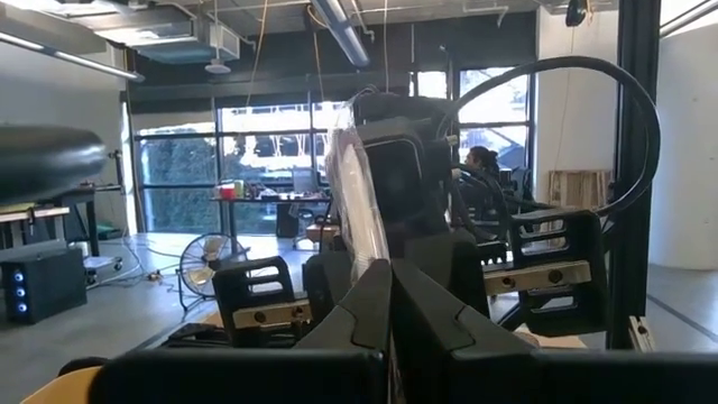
Along the viewing axis, point [652, 72] lies beyond the toothbrush at [357, 191] by 0.33 meters.
The range from the camera to point [294, 38] is 4.60 meters.
Looking through the camera, point [44, 357] is about 2.34 meters away.
Along the camera's viewing axis, point [531, 161] is 4.17 meters out.
The range from the camera to point [332, 77] is 4.57 meters.
Along the camera's viewing axis, point [102, 73] is 4.71 meters out.
The distance separating point [652, 72] and the toothbrush at [357, 191] is roughly 0.53 meters.
The camera is separated from point [159, 154] by 5.00 meters.
